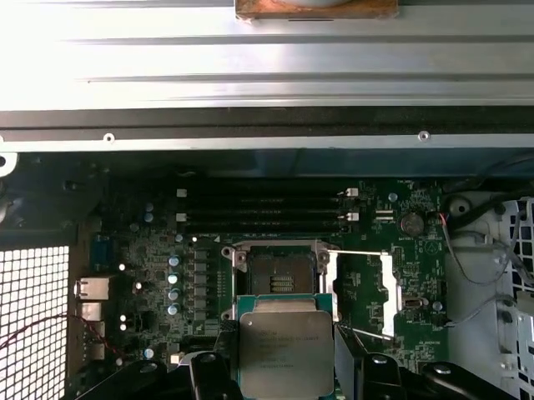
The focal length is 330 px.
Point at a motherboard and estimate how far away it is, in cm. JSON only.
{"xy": [182, 249], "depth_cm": 28.8}
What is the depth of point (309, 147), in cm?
14.3
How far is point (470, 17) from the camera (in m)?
0.31
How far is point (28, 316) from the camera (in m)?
0.21
